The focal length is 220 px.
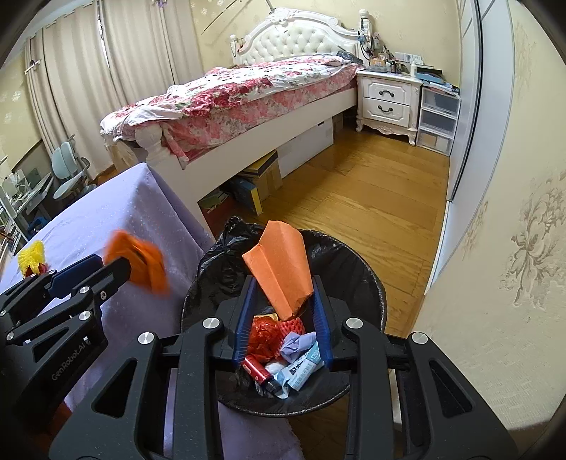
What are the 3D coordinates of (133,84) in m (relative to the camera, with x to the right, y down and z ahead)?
(-1.919, -1.845, 1.816)

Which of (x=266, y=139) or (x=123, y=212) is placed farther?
(x=266, y=139)

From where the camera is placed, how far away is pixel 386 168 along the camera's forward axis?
1.26 m

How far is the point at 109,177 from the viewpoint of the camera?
1.99m

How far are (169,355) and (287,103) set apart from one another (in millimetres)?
1147

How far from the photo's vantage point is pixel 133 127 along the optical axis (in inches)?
19.23

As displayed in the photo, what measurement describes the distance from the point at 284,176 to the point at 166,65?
8.513 feet

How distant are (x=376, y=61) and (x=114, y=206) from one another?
2.08 meters

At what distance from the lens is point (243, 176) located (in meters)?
1.03

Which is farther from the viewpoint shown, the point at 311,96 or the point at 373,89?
the point at 373,89

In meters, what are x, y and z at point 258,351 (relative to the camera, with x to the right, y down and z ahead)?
(-0.037, 0.173, 0.272)

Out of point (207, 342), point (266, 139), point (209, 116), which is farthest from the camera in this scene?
point (266, 139)

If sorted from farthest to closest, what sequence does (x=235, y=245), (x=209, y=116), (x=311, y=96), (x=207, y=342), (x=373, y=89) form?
(x=373, y=89)
(x=311, y=96)
(x=209, y=116)
(x=235, y=245)
(x=207, y=342)

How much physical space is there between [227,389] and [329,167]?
1308 millimetres

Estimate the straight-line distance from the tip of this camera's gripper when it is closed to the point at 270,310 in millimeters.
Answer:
231

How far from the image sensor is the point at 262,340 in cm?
27.3

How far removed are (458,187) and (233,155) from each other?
1134 millimetres

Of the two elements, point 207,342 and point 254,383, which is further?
point 254,383

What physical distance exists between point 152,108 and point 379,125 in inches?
64.92

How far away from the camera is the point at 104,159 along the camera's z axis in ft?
6.61

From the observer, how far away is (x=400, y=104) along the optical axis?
50.92 inches

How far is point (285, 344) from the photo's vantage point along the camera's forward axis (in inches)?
10.55

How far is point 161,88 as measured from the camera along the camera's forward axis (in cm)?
216.5

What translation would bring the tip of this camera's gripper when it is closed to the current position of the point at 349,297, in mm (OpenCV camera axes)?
(88, 56, 148)

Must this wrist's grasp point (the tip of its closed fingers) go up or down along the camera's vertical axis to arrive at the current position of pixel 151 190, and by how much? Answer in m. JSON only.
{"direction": "up", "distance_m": 0.101}

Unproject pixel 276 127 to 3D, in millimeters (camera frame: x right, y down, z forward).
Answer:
(-38, -509, 1013)

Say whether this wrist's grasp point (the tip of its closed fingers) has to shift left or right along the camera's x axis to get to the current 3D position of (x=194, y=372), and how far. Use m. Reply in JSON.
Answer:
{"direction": "left", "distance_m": 0.028}
